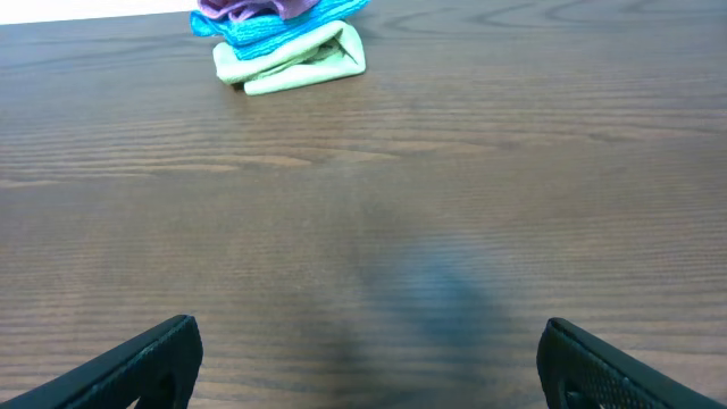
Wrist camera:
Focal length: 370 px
Input: How far left or right should I steer the arm to line up with the cloth at (322, 57)? Tell me briefly.
Output: 1.8 inches left, approximately.
Input: Is the gripper going to be short of the cloth at (322, 57) even after moving 30 inches in the direction it points?
Output: no
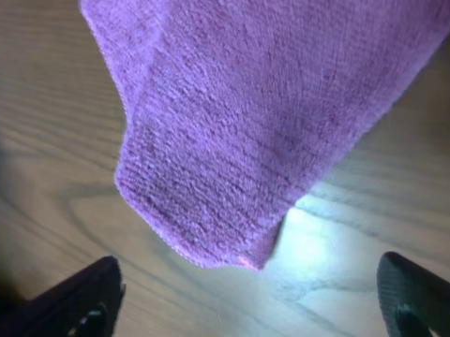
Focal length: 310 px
Input: How far left or right should I steer the arm to line up with the purple cloth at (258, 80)? Tell me briefly.
Output: 0.2 inches right, approximately.
Input: Is the gripper going to be short of the purple cloth even after moving 1 inch in the direction it points?
Output: yes
